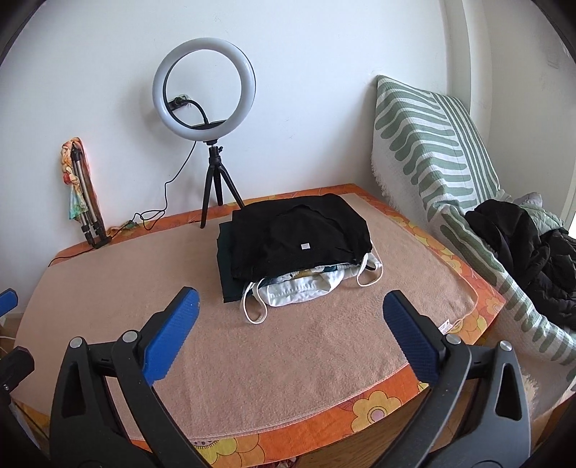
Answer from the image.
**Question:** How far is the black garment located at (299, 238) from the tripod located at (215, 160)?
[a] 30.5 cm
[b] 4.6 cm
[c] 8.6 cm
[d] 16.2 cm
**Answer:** a

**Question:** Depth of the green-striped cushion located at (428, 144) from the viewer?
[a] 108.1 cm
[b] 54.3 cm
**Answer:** b

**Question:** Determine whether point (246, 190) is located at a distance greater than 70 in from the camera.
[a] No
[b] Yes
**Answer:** a

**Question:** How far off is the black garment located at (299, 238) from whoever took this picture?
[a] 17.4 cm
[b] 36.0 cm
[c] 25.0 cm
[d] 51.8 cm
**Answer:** b

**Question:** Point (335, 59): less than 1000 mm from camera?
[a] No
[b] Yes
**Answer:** b

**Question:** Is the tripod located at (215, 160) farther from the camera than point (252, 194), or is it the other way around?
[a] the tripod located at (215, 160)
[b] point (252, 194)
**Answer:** b

